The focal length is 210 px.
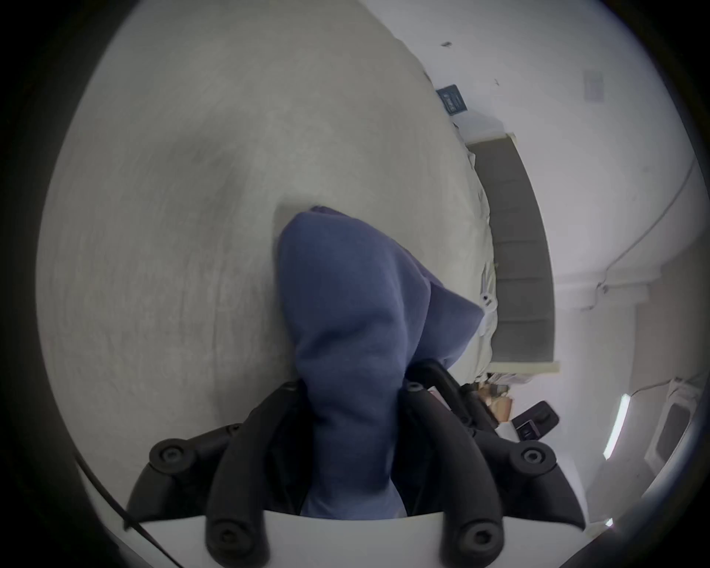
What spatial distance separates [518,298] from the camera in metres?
0.651

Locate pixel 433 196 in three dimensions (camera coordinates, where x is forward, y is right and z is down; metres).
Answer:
(0.247, 0.102, -0.116)

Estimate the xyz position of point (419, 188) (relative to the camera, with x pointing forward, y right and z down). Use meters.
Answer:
(0.209, 0.070, -0.107)

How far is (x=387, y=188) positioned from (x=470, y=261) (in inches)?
13.77

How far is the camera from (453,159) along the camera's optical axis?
40.8 cm

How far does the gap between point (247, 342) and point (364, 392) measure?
0.050 meters

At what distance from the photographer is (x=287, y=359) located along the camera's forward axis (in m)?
0.083

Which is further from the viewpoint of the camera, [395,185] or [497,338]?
[497,338]

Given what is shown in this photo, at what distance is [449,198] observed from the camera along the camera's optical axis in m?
0.313

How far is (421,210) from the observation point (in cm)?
20.7

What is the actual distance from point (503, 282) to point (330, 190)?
84.8cm

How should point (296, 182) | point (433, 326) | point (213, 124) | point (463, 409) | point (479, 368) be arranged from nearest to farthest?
point (213, 124)
point (296, 182)
point (463, 409)
point (433, 326)
point (479, 368)

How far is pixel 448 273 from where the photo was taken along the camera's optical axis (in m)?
0.270

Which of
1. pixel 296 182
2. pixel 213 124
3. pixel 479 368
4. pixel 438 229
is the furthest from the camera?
pixel 479 368

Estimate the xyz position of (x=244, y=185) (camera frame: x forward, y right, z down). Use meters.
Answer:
(0.069, -0.043, -0.039)

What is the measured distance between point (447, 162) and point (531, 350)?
0.723 m

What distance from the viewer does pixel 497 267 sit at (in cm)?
72.6

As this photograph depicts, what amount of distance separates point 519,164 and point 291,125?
3.784ft

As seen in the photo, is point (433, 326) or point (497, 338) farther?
point (497, 338)

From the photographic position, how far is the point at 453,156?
1.375 feet

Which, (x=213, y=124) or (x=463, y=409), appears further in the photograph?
(x=463, y=409)

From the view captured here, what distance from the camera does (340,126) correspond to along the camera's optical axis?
0.373ft

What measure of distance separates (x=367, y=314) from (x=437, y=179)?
276 mm
